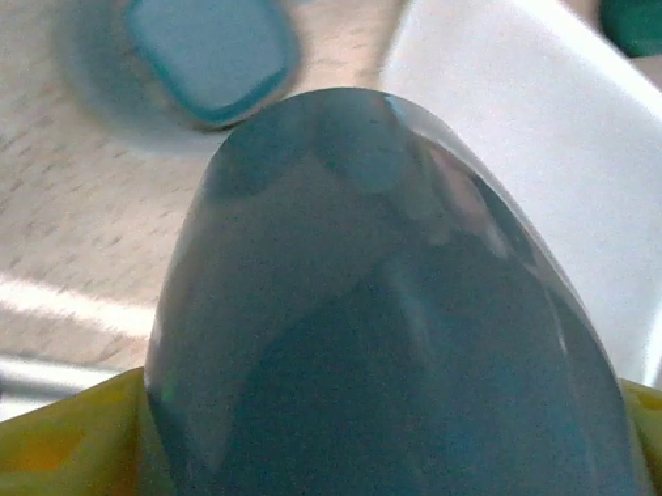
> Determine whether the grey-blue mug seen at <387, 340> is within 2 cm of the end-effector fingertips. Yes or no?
no
